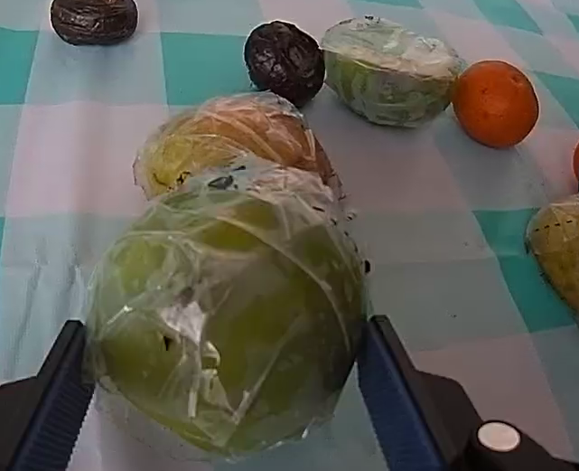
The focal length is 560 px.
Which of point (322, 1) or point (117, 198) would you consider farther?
point (322, 1)

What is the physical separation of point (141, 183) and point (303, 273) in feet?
0.299

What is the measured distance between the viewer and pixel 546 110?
289 millimetres

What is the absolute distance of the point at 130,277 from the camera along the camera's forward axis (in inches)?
4.07

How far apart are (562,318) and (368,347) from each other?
0.119m

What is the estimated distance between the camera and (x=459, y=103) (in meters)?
0.235

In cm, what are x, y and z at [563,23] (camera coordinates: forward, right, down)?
(40.0, 23.2, -16.9)

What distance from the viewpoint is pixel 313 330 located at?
0.100 metres

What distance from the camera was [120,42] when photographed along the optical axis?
23.1 centimetres

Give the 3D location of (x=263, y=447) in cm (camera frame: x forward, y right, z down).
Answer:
(10.5, -0.4, 4.2)

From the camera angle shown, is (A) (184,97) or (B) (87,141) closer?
(B) (87,141)

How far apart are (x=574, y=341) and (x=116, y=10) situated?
22.6 centimetres

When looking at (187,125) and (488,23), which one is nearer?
(187,125)

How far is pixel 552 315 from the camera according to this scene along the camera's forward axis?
19.0cm

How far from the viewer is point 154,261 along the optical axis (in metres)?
0.102

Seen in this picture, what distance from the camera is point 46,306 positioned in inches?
5.68

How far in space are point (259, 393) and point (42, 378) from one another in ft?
0.126

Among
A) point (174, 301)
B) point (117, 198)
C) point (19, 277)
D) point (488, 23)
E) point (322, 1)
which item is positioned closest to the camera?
point (174, 301)

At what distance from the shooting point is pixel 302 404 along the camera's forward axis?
0.101m

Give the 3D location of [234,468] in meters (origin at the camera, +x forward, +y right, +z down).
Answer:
(0.132, -0.013, 0.059)

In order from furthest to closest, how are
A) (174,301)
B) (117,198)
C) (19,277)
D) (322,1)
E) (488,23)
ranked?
(488,23), (322,1), (117,198), (19,277), (174,301)

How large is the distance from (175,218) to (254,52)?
0.120 m
